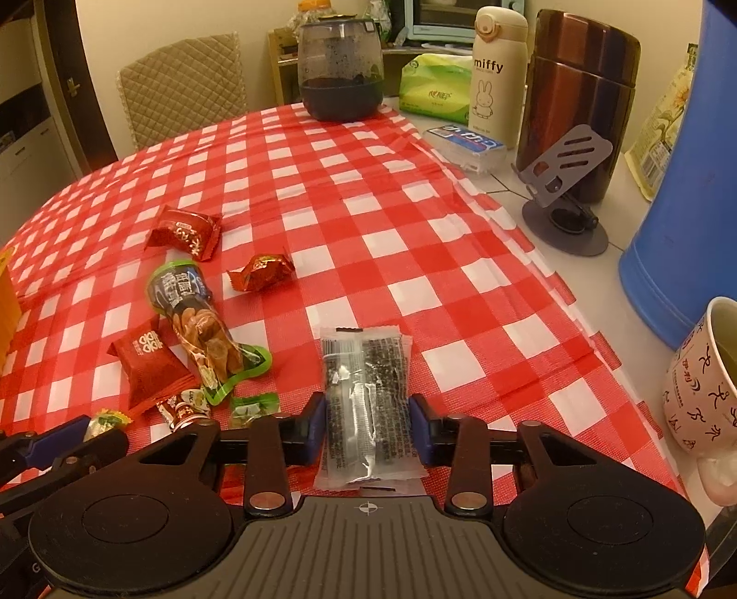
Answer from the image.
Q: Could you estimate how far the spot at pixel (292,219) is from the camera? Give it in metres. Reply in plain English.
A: Measured from the camera, the spot at pixel (292,219) is 0.277 metres away.
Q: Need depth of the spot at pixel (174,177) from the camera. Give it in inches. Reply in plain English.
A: In this image, the depth of the spot at pixel (174,177) is roughly 14.4 inches.
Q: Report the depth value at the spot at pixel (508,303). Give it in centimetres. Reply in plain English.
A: The range from the camera to the spot at pixel (508,303) is 21.0 centimetres.
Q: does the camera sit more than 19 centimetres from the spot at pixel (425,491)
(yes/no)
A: No
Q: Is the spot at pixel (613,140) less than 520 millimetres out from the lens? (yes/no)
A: Yes
